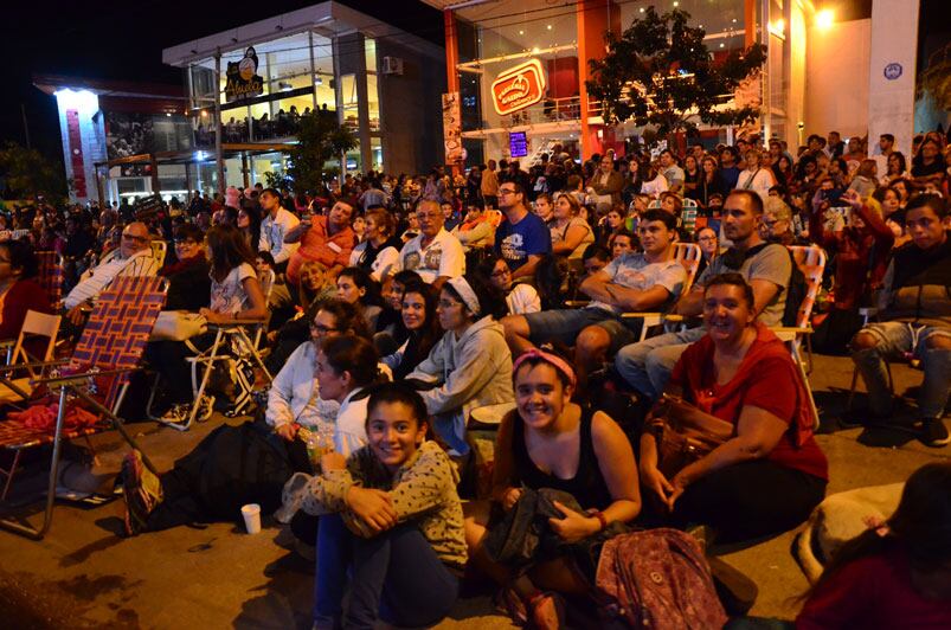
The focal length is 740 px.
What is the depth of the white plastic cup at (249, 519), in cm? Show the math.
Edge pixels: (250, 503), (252, 534)
True size ≈ 15.8 cm
Size in the image = sqrt((252 - 250)^2 + (534 - 503)^2) = 31 px
Distance = focal length * true size / size in the image = 740 * 15.8 / 31 = 377.2 cm
